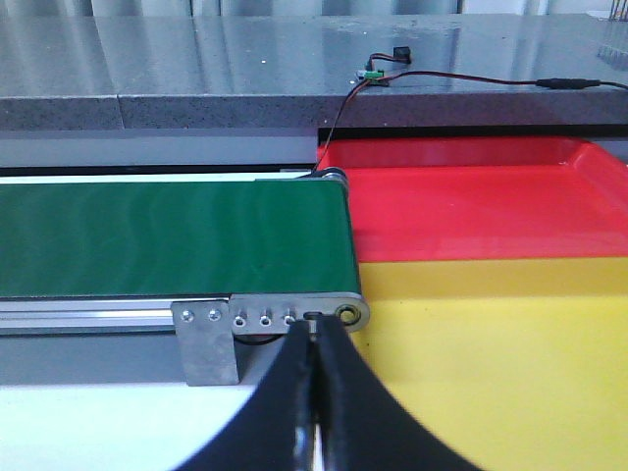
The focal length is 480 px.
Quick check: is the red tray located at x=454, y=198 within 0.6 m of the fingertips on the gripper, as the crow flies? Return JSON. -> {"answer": true}
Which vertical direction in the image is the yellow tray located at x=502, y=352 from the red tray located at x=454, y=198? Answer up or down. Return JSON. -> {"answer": "down"}
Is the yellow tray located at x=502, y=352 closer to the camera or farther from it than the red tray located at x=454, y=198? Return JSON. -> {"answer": "closer"}
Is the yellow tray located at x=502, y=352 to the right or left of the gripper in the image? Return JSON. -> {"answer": "right"}
